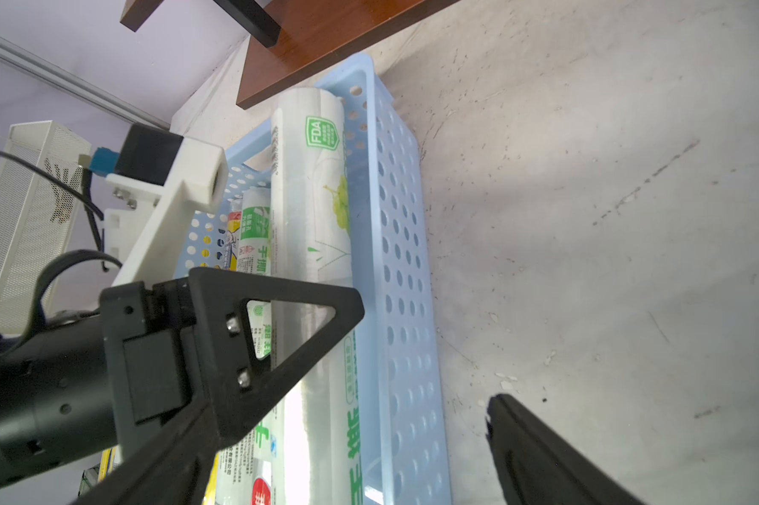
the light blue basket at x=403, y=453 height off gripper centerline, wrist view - down by 5.0 cm
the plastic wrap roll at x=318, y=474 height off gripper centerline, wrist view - down by 6.2 cm
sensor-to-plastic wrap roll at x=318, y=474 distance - 13.6 cm
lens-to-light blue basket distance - 13.2 cm
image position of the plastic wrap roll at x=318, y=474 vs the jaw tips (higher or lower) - lower
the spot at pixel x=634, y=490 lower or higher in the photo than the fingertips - lower
